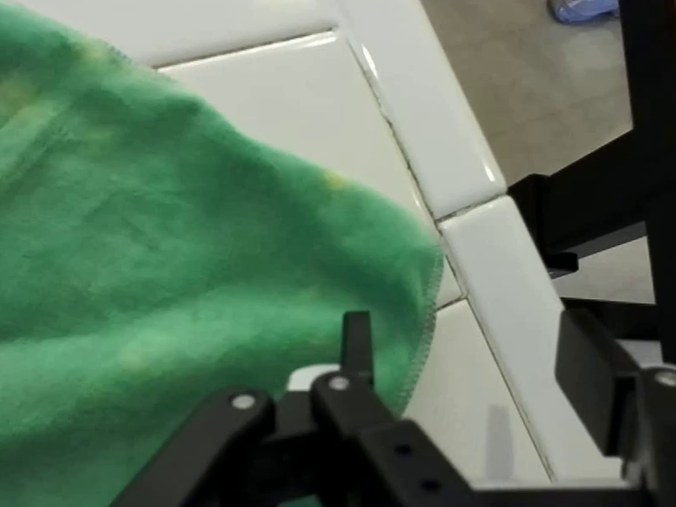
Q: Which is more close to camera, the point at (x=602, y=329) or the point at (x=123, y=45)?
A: the point at (x=602, y=329)
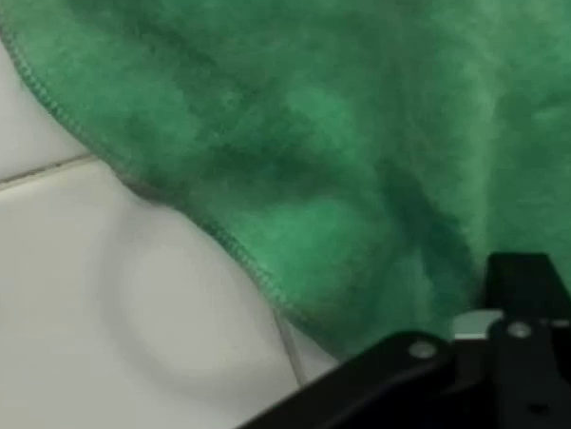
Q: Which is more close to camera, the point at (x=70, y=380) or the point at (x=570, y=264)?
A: the point at (x=570, y=264)
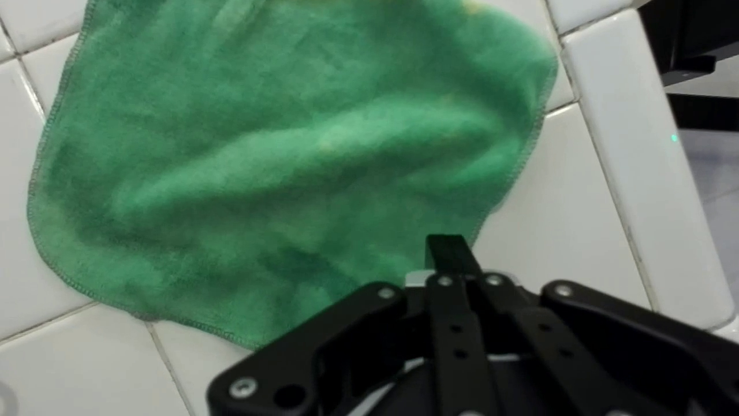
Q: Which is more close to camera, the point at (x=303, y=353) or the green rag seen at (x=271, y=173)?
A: the point at (x=303, y=353)
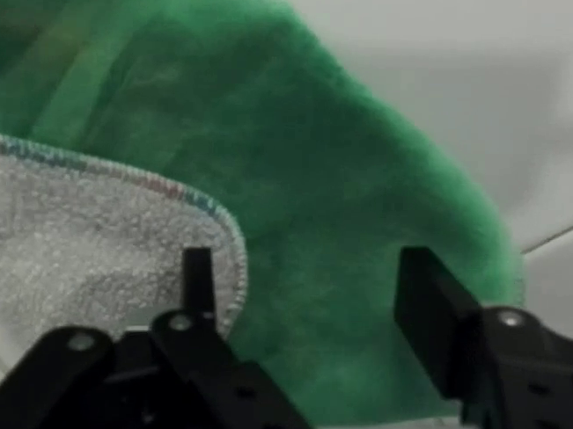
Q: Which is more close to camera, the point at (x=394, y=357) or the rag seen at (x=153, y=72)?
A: the rag seen at (x=153, y=72)
